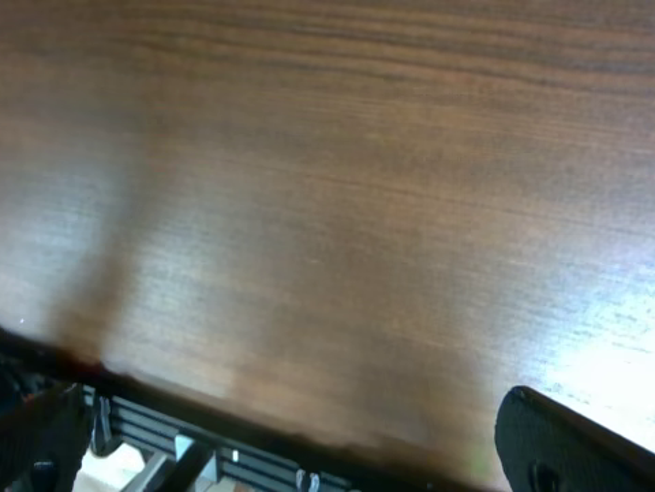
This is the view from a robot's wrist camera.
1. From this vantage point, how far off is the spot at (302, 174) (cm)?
It's roughly 31 centimetres from the lens.
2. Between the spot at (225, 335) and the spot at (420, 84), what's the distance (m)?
Straight line: 0.26 metres.
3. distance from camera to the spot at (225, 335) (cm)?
The depth is 39 centimetres.
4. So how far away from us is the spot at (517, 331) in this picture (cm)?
Around 31 centimetres.
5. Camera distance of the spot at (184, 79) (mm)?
306 millimetres.
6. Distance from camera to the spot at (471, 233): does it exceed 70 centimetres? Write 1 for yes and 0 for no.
0
